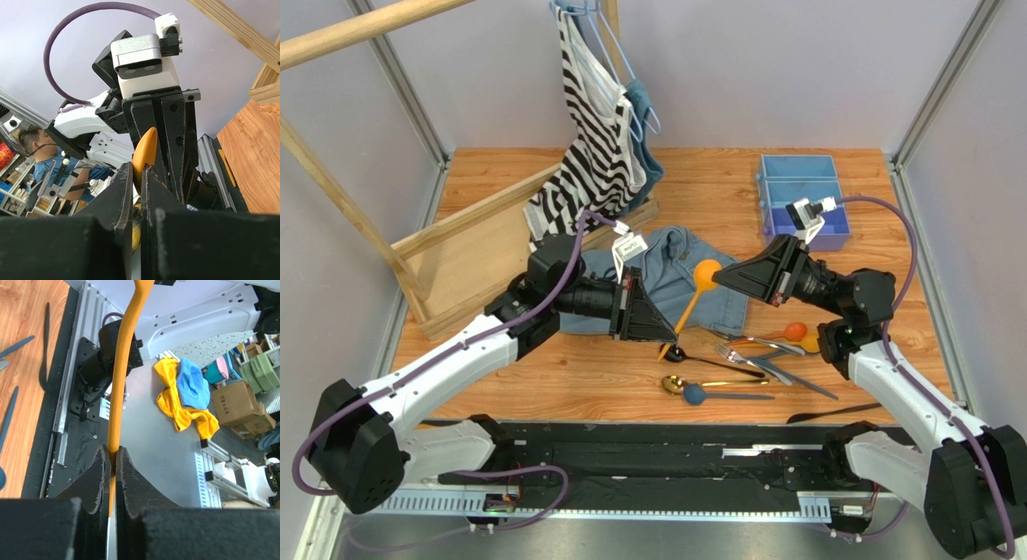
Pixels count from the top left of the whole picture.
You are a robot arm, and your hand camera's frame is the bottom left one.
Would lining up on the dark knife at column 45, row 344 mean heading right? no
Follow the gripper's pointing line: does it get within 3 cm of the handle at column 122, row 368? no
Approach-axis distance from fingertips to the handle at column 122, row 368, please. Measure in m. 0.014 m
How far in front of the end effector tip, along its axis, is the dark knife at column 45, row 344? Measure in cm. 34.4 cm
